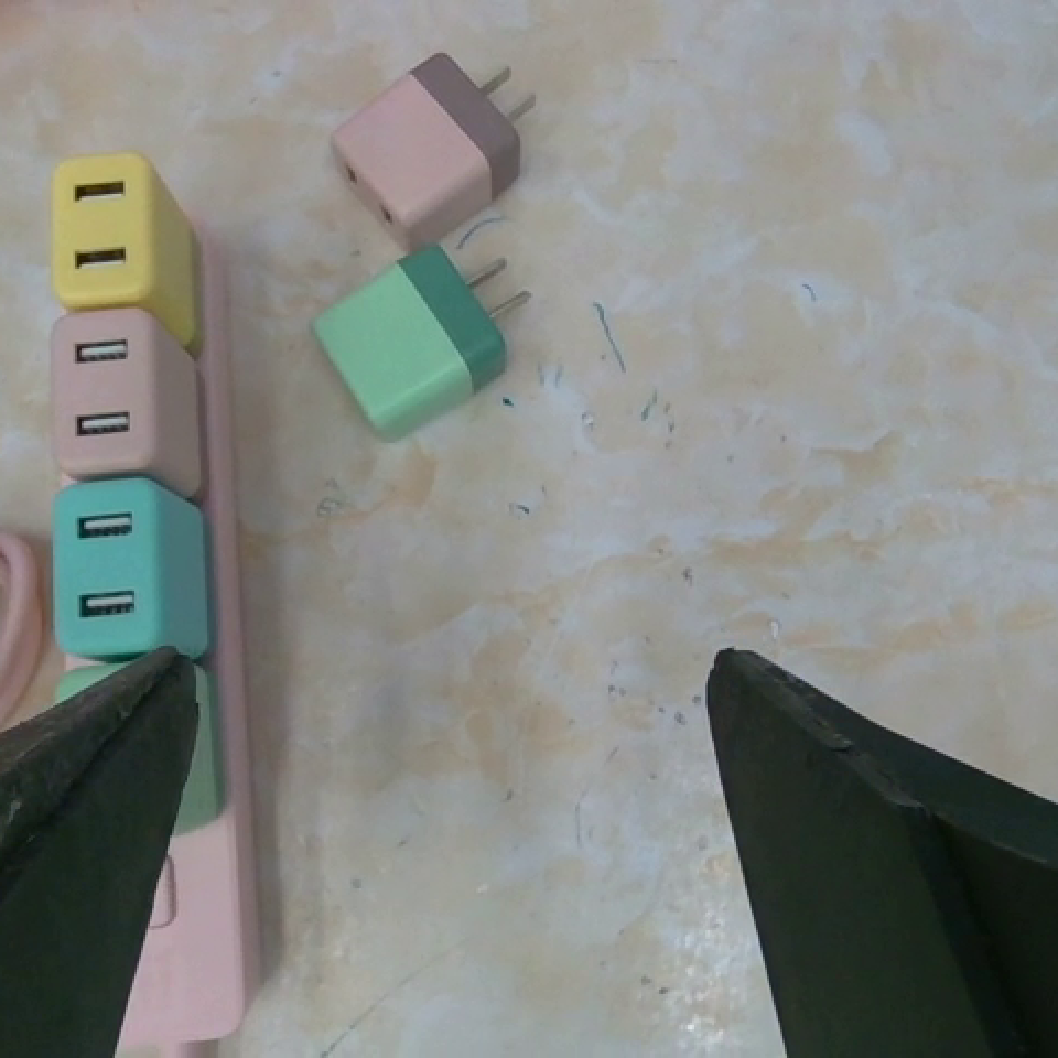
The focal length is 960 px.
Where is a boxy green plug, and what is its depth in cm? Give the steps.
Position in the image: (415, 342)
Opposite edges: (388, 268), (473, 394)
Apparent span = sqrt((473 - 388)**2 + (394 - 268)**2) = 152 px
True span ~ 4.4 cm
Depth = focal length * true span / apparent span = 960 * 4.4 / 152 = 27.8 cm
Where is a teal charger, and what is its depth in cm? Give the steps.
Position in the image: (128, 527)
Opposite edges: (52, 570), (205, 566)
Apparent span = sqrt((205 - 52)**2 + (570 - 566)**2) = 153 px
True span ~ 3.5 cm
Depth = focal length * true span / apparent span = 960 * 3.5 / 153 = 22.0 cm
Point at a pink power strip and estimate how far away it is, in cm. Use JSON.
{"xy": [192, 981], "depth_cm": 24.2}
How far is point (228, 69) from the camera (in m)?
0.319
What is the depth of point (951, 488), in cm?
29.3
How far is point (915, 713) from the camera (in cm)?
28.1
